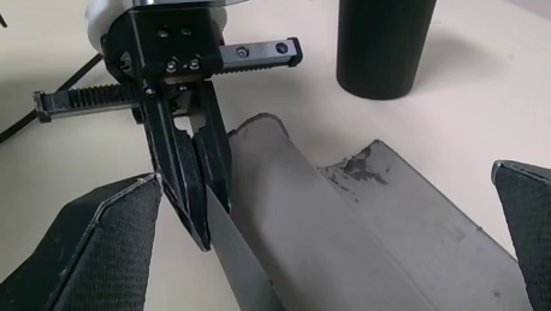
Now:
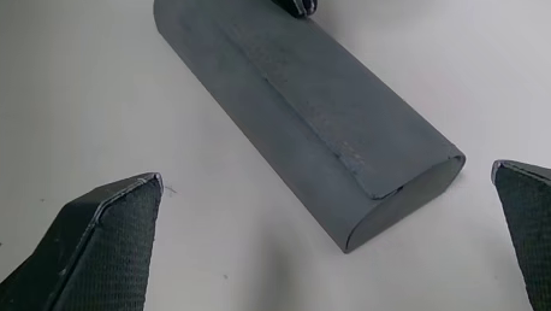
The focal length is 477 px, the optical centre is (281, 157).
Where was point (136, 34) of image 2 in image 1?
hidden
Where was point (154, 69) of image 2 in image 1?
hidden
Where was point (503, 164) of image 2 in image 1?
on the gripper
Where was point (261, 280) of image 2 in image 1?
out of view
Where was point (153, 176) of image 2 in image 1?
on the gripper
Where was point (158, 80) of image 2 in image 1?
hidden
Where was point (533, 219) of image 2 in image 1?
on the gripper
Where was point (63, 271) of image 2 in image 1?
on the gripper
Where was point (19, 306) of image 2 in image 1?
on the gripper
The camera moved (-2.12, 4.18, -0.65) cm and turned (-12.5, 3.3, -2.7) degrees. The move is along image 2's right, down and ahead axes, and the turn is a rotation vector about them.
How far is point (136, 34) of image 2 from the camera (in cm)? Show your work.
In image 1: hidden, so can't triangulate
Depth ≈ 23.8 cm
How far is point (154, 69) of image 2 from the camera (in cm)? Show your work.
In image 1: hidden, so can't triangulate
Depth ≈ 22.3 cm
